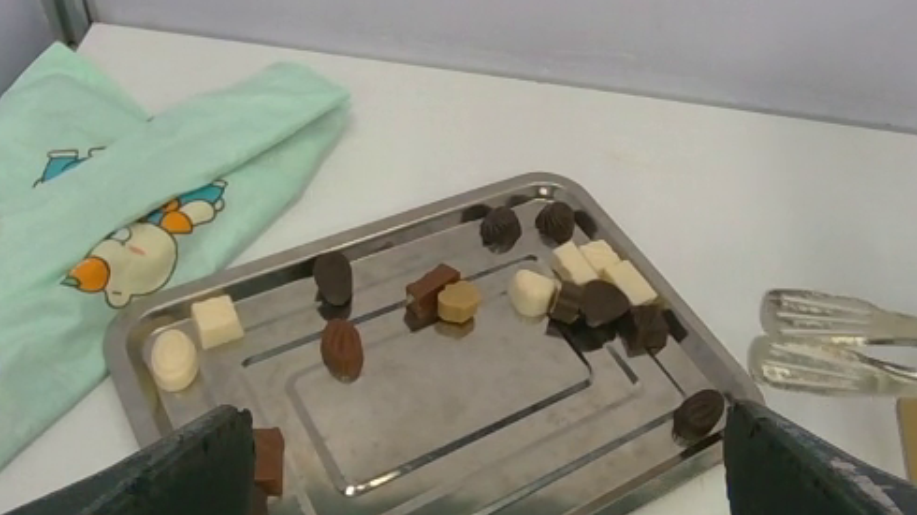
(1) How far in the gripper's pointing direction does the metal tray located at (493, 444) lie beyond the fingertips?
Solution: 0.165m
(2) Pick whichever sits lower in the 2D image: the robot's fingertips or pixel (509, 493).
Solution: pixel (509, 493)
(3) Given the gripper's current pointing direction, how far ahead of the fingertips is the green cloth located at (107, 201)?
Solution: 0.295m
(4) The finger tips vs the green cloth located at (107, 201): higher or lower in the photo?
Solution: lower
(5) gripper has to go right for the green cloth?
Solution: no
